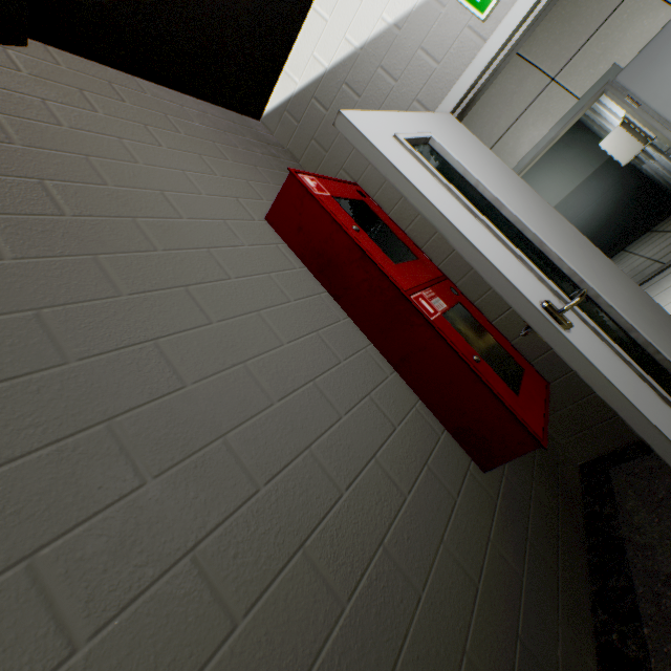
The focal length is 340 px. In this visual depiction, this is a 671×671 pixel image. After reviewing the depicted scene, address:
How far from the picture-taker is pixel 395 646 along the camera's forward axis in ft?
2.63

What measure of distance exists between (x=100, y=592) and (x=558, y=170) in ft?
30.6

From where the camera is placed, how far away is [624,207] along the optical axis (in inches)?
268

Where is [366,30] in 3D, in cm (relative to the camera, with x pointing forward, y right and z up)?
(210, 19, 191)

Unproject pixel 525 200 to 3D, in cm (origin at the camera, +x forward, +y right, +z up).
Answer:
(166, 94, 67)

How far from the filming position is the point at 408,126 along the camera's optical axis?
1534mm

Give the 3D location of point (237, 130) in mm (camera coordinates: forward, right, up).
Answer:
(2287, -668, 1397)

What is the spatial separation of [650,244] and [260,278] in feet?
23.3

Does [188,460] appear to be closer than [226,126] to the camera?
Yes

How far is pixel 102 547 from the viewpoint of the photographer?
0.61 m

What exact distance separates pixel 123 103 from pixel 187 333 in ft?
4.66

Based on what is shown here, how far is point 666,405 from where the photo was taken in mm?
1137

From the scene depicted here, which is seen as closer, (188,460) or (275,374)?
(188,460)

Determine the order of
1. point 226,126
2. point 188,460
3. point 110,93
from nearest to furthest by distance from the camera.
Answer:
point 188,460 → point 110,93 → point 226,126

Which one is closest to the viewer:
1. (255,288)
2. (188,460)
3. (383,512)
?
(188,460)

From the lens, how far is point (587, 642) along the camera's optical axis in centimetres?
118

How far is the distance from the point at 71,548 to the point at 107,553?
0.06 m

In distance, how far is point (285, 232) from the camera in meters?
1.68

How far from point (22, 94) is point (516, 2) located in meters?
2.25

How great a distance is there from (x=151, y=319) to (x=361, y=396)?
766 mm

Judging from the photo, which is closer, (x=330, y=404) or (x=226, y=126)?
(x=330, y=404)

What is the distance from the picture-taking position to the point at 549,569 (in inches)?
51.3

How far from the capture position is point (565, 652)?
109 centimetres
